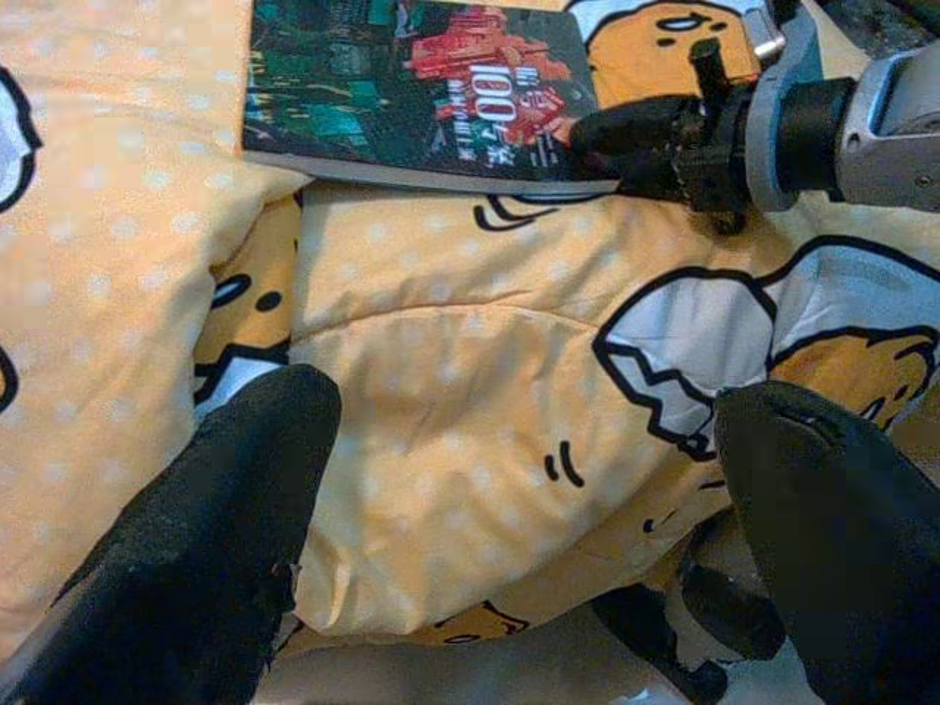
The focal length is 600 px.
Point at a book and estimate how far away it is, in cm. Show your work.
Position in the image: (451, 96)
Opposite edges: (248, 81), (596, 107)
Apparent span = sqrt((596 - 248)^2 + (107 - 81)^2) = 349 px
Real span: about 19.3 cm
Distance = focal length * real span / apparent span = 600 * 19.3 / 349 = 33.2 cm
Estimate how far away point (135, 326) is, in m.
0.24
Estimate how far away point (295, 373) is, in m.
0.09
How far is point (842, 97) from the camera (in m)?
0.25
